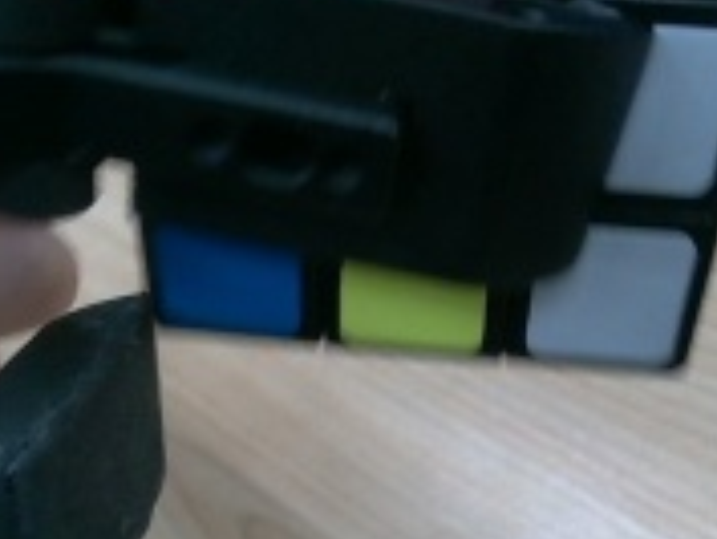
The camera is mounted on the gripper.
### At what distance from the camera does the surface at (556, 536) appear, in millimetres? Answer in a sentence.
Along the camera's viewing axis, the surface at (556, 536) is 188 mm out.

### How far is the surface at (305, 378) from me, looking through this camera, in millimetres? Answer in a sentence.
The camera sees the surface at (305, 378) at a depth of 248 mm.

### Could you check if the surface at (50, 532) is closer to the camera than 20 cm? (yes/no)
yes

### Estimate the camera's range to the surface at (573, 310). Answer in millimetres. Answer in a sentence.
Relative to the camera, the surface at (573, 310) sits at a depth of 91 mm.

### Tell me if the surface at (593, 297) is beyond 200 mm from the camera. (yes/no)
no

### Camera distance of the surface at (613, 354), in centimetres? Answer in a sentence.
Along the camera's viewing axis, the surface at (613, 354) is 9.4 cm out.

